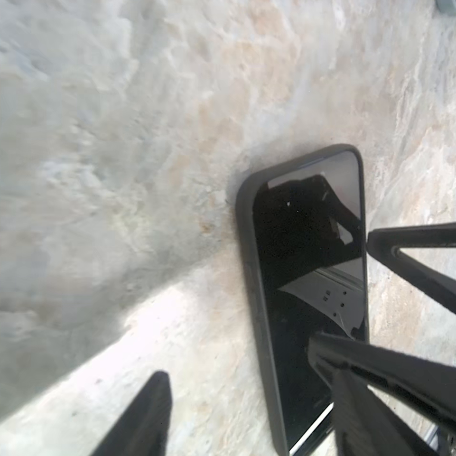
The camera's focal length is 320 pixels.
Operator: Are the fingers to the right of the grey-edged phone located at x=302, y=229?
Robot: no
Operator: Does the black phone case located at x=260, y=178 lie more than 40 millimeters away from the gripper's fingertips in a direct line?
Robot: yes
